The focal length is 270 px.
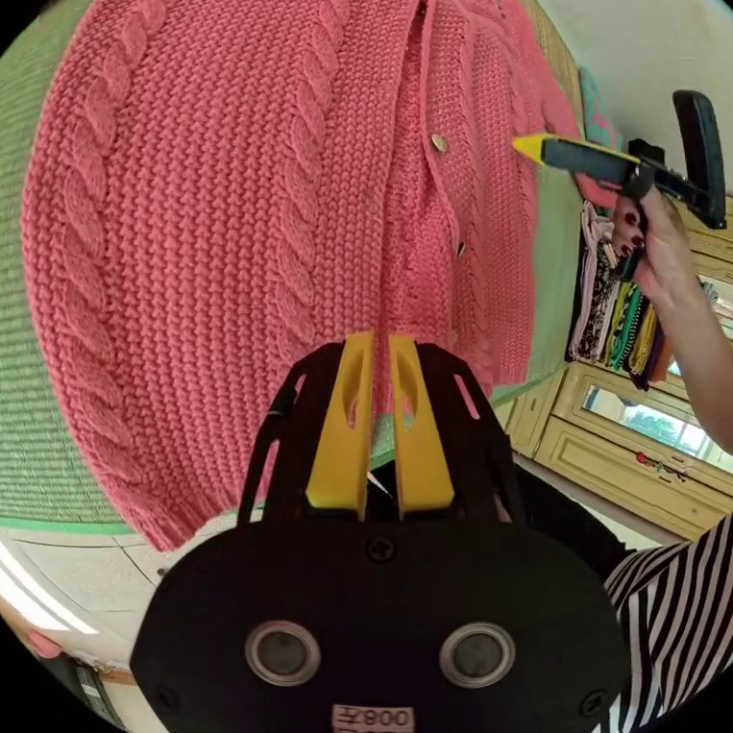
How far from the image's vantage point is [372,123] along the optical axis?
11.5cm

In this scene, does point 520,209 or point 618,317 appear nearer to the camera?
point 520,209

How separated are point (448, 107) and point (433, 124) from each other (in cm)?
2.5

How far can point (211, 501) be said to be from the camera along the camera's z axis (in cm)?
13.9

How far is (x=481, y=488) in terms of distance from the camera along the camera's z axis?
0.06m

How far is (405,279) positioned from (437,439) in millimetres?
118

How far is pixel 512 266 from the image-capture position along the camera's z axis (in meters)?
0.22

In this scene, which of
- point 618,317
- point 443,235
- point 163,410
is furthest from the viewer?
point 618,317

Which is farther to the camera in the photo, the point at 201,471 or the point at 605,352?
the point at 605,352

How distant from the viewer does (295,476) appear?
0.07m

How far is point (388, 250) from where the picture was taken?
0.15 metres

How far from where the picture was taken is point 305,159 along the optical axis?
0.11m

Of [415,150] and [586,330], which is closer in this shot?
[415,150]

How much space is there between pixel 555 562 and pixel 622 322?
2.111ft

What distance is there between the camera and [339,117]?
107 millimetres

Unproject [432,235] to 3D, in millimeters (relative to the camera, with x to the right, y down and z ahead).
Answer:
(41, -82, 155)

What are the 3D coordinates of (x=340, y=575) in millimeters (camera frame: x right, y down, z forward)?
(-6, 42, 45)

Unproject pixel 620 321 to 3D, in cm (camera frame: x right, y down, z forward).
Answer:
(54.4, -8.6, 41.9)

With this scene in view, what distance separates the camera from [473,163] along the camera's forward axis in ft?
0.52

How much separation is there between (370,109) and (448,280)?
116 mm

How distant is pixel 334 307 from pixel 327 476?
101 millimetres

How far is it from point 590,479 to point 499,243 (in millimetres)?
1498

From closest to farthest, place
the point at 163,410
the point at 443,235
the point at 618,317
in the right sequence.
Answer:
the point at 163,410 → the point at 443,235 → the point at 618,317
